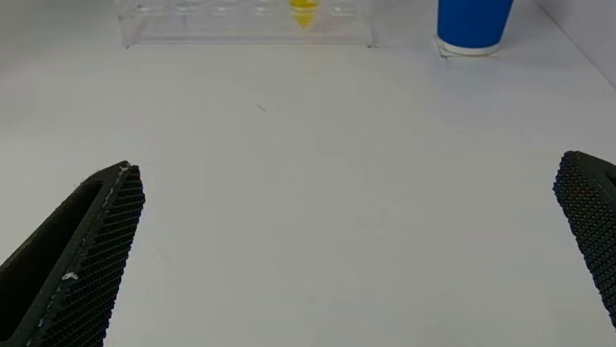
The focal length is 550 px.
The z-distance from the camera to the surface at column 316, row 332 is 0.26 meters.
The surface at column 271, row 338 has a depth from the camera of 0.26 meters.
The distance from the camera to the surface at column 326, row 327 is 0.26 meters.
The Euclidean distance from the surface at column 271, row 338 to the surface at column 199, row 154 measures 0.16 meters.
The surface at column 469, row 333 and the surface at column 245, row 156 differ in depth, and the closer of them is the surface at column 469, row 333.
The surface at column 326, row 327 lies at a distance from the surface at column 245, row 156 of about 0.15 meters.
The camera is separated from the surface at column 451, row 145 by 0.39 meters.
